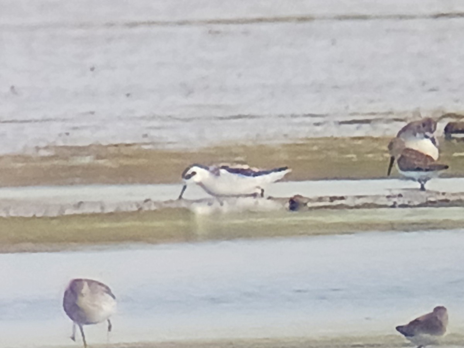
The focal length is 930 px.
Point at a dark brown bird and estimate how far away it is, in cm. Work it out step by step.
Pixel: (413, 162)
Opposite edges: (388, 148), (436, 176)
Size in pixels = √((436 − 388)² + (176 − 148)²) = 56 px
Actual size ≈ 9.0 cm
Distance from the camera = focal length × actual size / size in pixels = 930 × 9.0 / 56 = 149.5 cm
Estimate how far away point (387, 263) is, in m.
1.53
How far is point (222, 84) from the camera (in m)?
1.49
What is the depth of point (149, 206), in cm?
150.6
